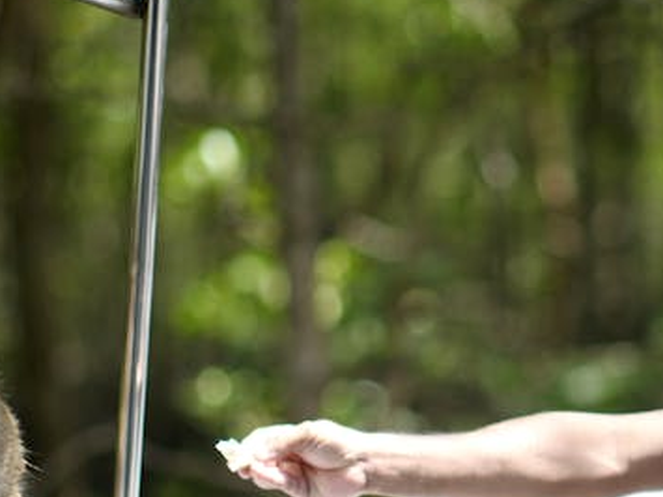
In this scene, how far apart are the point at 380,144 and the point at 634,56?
7.47 feet

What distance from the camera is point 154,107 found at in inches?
93.4

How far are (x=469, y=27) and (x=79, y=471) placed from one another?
13.6ft

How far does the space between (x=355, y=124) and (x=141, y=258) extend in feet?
17.3

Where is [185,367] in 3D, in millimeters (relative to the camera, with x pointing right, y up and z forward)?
(-1234, -1014, 11986)

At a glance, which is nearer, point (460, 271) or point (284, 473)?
point (284, 473)

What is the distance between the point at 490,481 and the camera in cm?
248

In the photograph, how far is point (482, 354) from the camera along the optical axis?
958cm

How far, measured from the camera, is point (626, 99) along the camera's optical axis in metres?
12.3

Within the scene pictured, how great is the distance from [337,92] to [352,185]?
11.6ft

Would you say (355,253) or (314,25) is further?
(314,25)

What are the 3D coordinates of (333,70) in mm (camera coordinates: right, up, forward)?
(24, 1559, 12408)

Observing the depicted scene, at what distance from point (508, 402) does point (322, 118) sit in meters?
2.15

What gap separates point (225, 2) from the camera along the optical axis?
36.9ft

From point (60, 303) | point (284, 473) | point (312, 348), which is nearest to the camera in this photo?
point (284, 473)

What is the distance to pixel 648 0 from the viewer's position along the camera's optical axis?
830 cm

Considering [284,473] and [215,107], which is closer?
[284,473]

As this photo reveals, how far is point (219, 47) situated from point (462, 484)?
29.7 feet

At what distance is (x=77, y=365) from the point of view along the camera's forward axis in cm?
1334

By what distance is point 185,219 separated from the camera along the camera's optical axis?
1366 cm

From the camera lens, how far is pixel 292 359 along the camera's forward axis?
23.4 ft

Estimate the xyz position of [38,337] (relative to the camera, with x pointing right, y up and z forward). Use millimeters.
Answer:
(-1770, -542, 8595)

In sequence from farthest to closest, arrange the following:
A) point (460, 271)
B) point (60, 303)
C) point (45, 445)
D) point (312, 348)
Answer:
point (60, 303) > point (460, 271) > point (45, 445) > point (312, 348)
